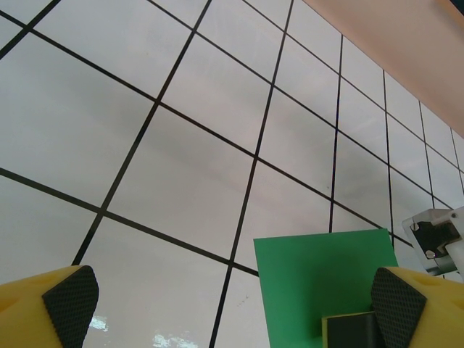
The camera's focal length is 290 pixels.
Compute the distance between the fingertips and the green paper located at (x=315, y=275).
(1) 0.185 meters (2) 0.084 meters
1

